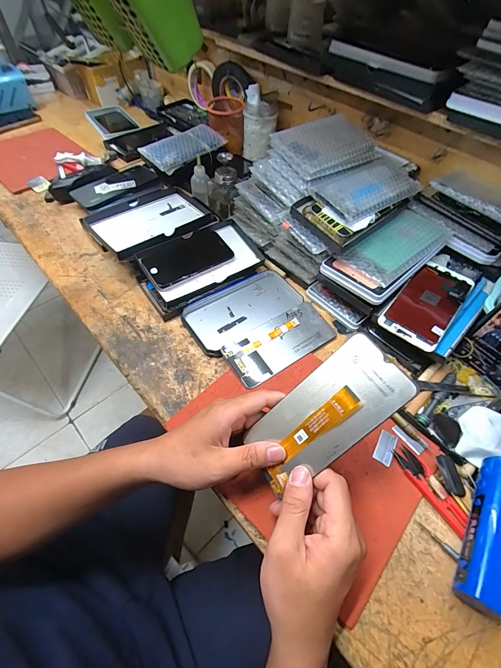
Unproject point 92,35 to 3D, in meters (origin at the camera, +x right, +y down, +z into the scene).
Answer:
(-0.378, -0.716, 0.743)

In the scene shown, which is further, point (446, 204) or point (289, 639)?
point (446, 204)

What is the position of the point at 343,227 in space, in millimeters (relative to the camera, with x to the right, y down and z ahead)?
(126, -145, 423)

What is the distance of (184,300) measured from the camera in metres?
0.45

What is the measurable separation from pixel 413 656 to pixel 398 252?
42.6 centimetres

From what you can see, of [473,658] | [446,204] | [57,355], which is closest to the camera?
[473,658]

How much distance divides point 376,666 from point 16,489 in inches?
14.10

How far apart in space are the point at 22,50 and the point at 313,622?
186.4 cm

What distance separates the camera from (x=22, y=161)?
652mm

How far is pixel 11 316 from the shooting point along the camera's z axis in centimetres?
76.4

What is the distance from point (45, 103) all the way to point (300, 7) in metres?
0.70

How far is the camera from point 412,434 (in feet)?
1.19

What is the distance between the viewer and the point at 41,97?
81.6 cm

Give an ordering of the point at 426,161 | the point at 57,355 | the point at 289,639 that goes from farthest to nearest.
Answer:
1. the point at 57,355
2. the point at 426,161
3. the point at 289,639

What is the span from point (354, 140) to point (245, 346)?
36.1 centimetres

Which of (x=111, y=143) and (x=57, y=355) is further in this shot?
(x=57, y=355)

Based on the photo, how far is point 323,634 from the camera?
223mm

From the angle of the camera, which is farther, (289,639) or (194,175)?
(194,175)

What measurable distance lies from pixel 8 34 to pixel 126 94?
0.86 meters

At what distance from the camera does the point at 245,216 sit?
525mm

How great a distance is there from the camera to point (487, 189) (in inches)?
17.94

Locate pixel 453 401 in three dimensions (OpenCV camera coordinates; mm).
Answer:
(257, 86, 394)

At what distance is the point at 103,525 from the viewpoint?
18.24 inches
